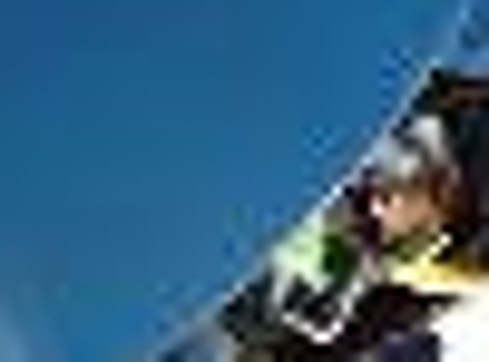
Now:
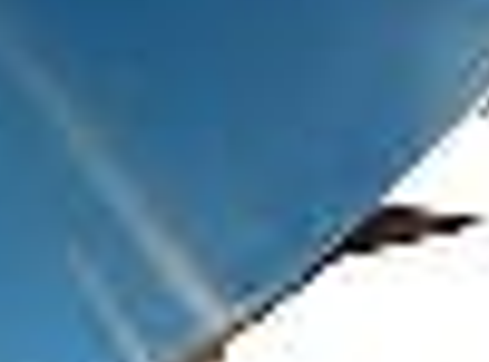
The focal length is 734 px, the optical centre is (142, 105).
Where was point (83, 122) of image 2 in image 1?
out of view
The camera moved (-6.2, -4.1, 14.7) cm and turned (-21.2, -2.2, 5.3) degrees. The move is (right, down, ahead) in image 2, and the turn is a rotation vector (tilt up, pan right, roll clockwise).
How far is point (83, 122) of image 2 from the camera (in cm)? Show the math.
In image 1: out of view, so can't triangulate
Depth ≈ 17.5 cm
